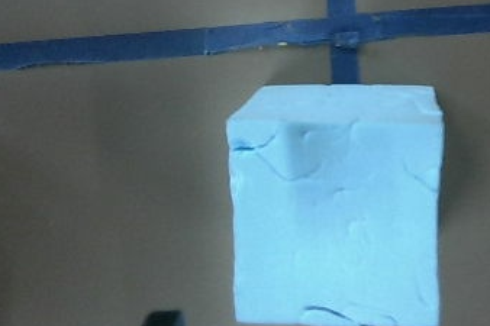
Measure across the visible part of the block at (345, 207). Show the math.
Actual span ~ 5.6 cm
Opposite edges: (234, 207), (437, 207)
Span in pixels = 437 - 234 = 203 px
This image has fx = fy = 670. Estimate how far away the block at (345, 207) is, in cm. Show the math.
Depth = focal length * actual span / span in pixels = 670 * 5.6 / 203 = 18.5 cm
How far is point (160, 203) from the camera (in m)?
0.254
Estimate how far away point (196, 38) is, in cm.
24.1
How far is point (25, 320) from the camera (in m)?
0.268
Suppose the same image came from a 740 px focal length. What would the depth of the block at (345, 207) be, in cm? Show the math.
Depth = focal length * actual span / span in pixels = 740 * 5.6 / 203 = 20.4 cm
